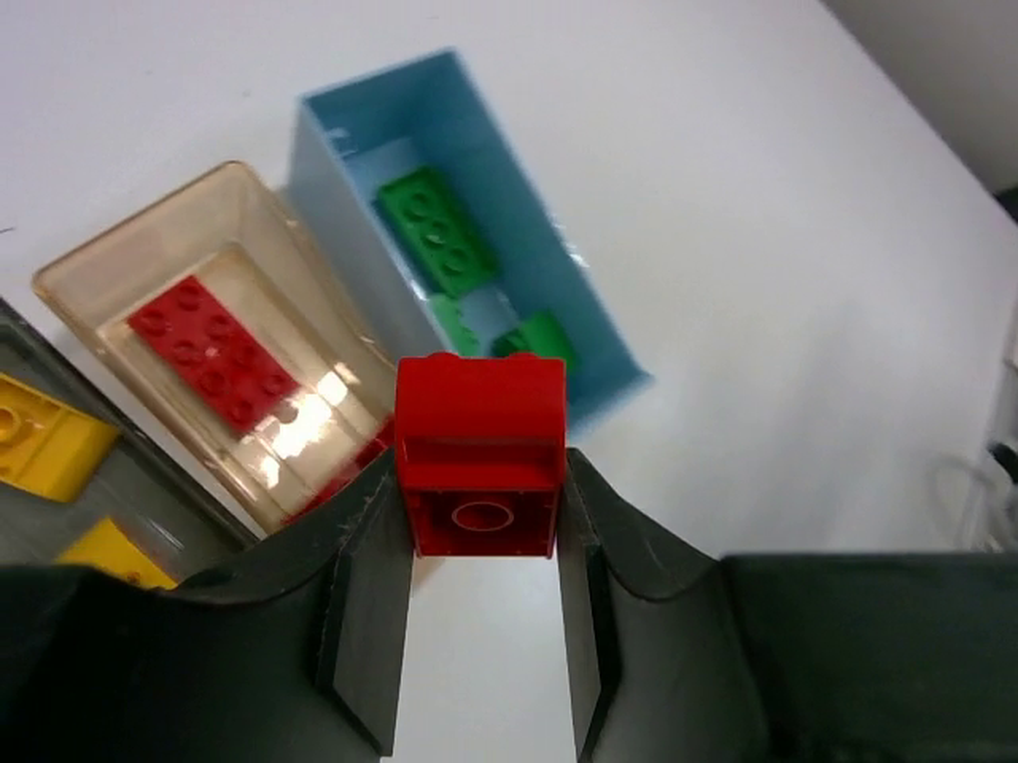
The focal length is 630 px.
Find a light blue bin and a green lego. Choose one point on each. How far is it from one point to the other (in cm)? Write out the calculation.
Light blue bin: pixel (373, 127), depth ~ 28.0 cm
Green lego: pixel (419, 205), depth ~ 30.0 cm
Offset in the image plane ~ 3.5 cm
Depth offset = 30.0 - 28.0 = 2.0 cm
Total distance = sqrt(offset in the image plane**2 + depth offset**2) = sqrt(3.5**2 + 2.0**2) = 4.0 cm
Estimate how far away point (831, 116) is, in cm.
46.3
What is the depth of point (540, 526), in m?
0.14
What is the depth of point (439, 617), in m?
0.28
